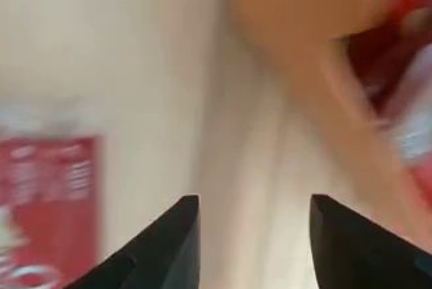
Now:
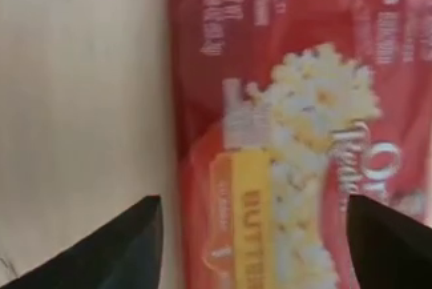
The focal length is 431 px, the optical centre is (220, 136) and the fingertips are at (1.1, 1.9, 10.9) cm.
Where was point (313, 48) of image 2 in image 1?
out of view
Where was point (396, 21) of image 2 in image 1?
[31, 170]
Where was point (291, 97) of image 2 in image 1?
out of view
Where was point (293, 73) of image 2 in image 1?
out of view
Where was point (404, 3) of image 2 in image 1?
[38, 155]
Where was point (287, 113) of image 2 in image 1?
out of view
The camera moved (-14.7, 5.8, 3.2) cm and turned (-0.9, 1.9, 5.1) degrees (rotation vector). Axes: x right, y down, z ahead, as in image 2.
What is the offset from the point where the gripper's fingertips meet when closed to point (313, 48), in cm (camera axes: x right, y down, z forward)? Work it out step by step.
In image 1: out of view, so can't triangulate
Depth by eye: about 13.2 cm
Right of the camera = (x - centre x) * depth / focal length = (313 - 220) * 13.2 / 431 = 2.8 cm
Down from the camera = (y - centre y) * depth / focal length = (48 - 136) * 13.2 / 431 = -2.7 cm
From the fingertips = (right, down, depth) - fingertips = (2.8, -2.7, 13.2) - (1.1, 1.9, 10.9) = (1.7, -4.6, 2.3) cm
Between the fingers? no
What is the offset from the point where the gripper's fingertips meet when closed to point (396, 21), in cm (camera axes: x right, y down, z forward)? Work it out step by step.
In image 1: (31, 170)
Lens distortion: small
With the camera's turn undone = (31, 170) rotated by (0.9, -1.9, -5.1) degrees = (18, 181)
Parallax in x = 18 - 396 = -378 px
Pixels from centre = 18 - 220 = -202 px
Depth = (focal length * move right - pixels from centre * move ahead) / parallax = (431 * (-14.7) - (-202) * 3.2) / (-378) = (-6335.7 - (-646.4)) / (-378) = -5689.3 / (-378) = 15.1 cm
Right of the camera = (x - centre x) * depth / focal length = (396 - 220) * 15.1 / 431 = 6.2 cm
Down from the camera = (y - centre y) * depth / focal length = (21 - 136) * 15.1 / 431 = -4.0 cm
From the fingertips = (right, down, depth) - fingertips = (6.2, -4.0, 15.1) - (1.1, 1.9, 10.9) = (5.1, -5.9, 4.2) cm
Between the fingers? no
